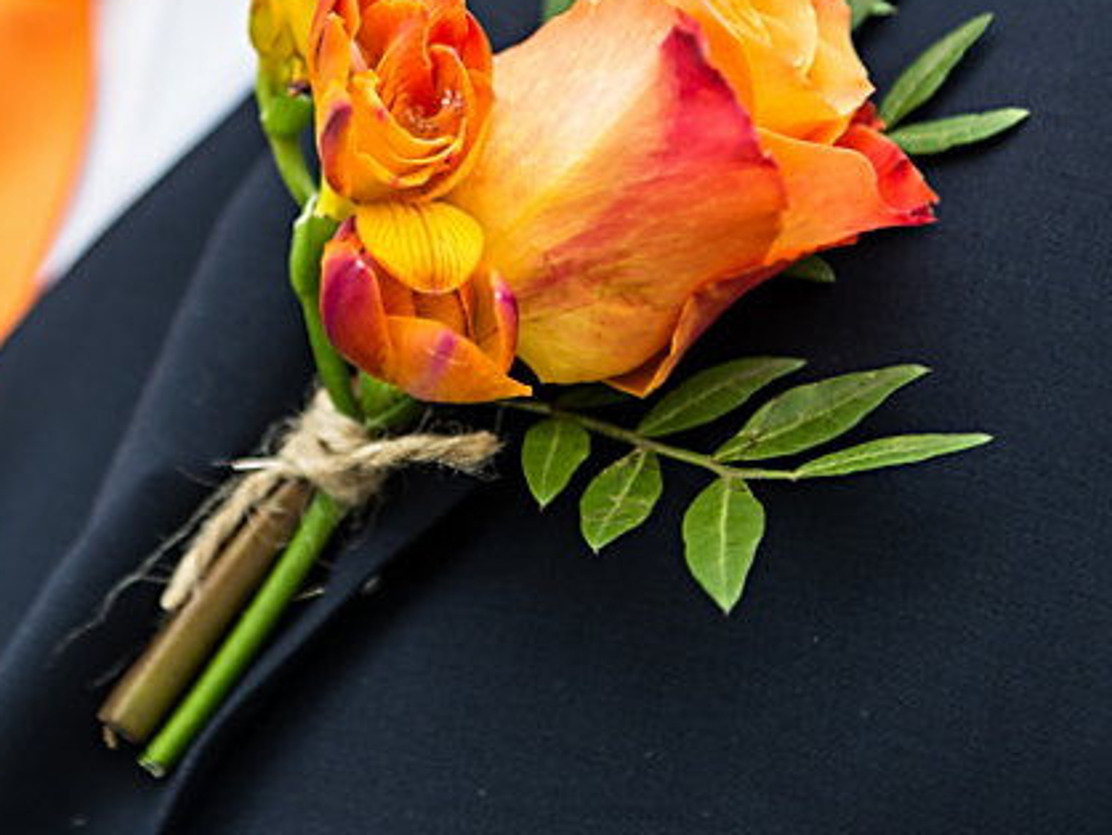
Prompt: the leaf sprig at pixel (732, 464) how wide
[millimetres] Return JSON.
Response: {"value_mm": 28}

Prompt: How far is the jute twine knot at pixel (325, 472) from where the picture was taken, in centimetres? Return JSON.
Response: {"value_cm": 28.0}

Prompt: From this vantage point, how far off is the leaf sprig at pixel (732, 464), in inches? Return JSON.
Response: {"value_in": 10.6}

